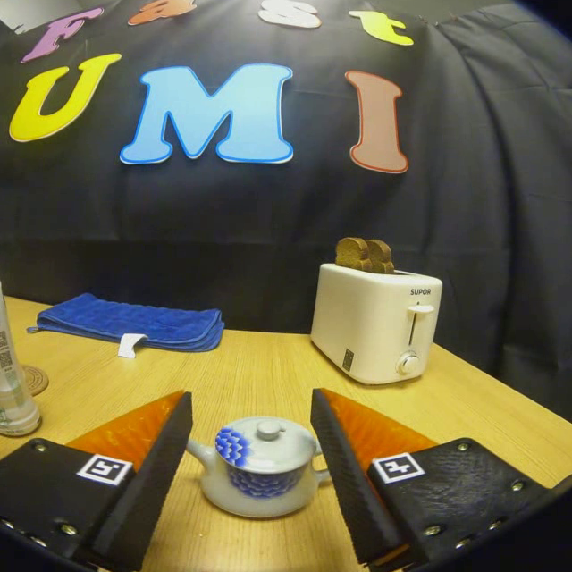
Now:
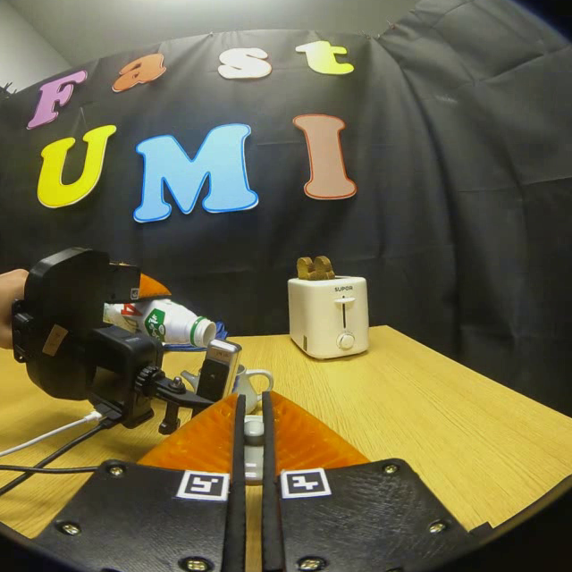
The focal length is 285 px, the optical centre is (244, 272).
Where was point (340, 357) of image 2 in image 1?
[393, 382]
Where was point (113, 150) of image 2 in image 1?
[111, 79]
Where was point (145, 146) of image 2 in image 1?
[152, 75]
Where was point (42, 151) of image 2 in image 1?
[28, 81]
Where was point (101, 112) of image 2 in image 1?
[108, 42]
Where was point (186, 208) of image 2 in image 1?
[193, 151]
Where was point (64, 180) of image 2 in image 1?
[44, 110]
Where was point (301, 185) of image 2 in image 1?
[347, 147]
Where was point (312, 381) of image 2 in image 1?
hidden
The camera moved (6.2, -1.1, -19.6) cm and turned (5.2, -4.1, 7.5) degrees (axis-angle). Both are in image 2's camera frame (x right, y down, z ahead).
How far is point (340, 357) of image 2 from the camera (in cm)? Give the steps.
Match in image 1: (393, 382)
Lens distortion: too large to triangulate
Depth by eye ≈ 48.5 cm
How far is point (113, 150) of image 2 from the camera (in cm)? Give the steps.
Match in image 1: (111, 79)
Lens distortion: too large to triangulate
Depth by eye ≈ 75.3 cm
